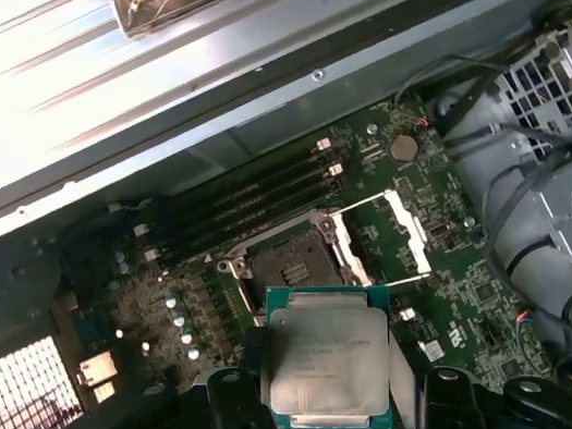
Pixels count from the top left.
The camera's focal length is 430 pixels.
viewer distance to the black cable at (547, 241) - 0.326 m.
